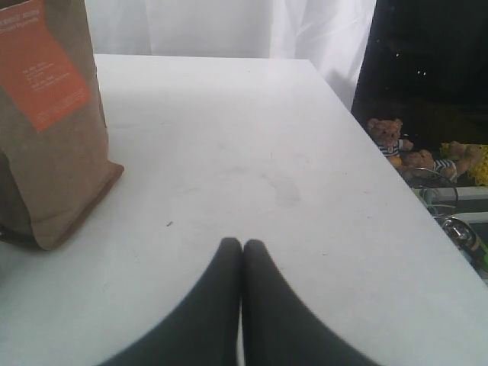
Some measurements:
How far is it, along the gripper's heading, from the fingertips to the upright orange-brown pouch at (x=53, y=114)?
approximately 0.188m
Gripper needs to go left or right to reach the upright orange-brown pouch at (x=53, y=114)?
left
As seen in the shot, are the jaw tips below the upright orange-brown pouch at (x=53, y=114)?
yes
